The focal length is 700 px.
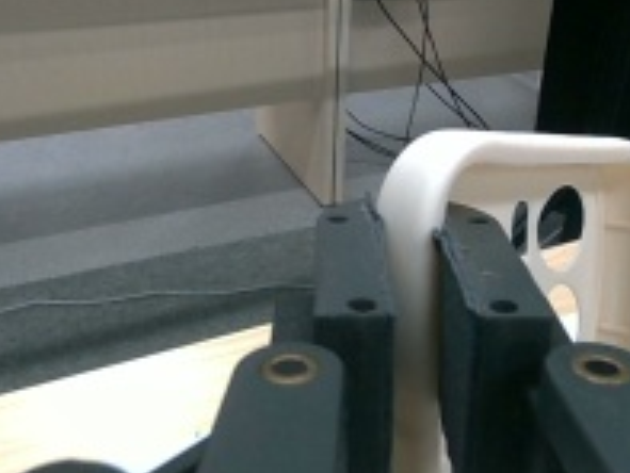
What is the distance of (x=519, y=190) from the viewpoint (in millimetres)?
152

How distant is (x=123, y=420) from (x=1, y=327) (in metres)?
1.219

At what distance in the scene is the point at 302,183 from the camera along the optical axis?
2.083m

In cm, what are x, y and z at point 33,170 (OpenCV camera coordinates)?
(-85.2, -20.1, 213.7)

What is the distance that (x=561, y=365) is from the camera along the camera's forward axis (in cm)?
7.1

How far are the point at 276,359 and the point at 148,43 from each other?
5.252 feet

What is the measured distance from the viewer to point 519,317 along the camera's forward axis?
0.250 feet

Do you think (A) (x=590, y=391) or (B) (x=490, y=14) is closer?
(A) (x=590, y=391)

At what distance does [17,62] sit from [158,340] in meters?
0.662

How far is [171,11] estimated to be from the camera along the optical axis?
5.065 feet

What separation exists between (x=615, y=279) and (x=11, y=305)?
160.3cm

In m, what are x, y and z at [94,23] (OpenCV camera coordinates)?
(-0.475, -0.460, 1.502)

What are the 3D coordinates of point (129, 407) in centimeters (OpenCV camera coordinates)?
(-11.7, 10.8, 44.9)

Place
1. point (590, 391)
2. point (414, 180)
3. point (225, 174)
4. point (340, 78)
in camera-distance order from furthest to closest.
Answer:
point (225, 174) > point (340, 78) > point (414, 180) > point (590, 391)

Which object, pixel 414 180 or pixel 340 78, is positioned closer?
pixel 414 180

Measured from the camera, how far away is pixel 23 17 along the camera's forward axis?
4.725 feet

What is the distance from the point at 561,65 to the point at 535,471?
4.871 ft

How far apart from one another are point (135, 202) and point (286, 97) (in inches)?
21.72

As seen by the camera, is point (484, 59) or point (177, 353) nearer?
point (177, 353)

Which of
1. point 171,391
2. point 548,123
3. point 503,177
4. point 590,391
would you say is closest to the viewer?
point 590,391

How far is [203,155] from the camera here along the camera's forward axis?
2.249 meters

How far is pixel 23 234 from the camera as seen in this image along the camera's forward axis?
1.836 metres

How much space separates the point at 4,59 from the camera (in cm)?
146.8
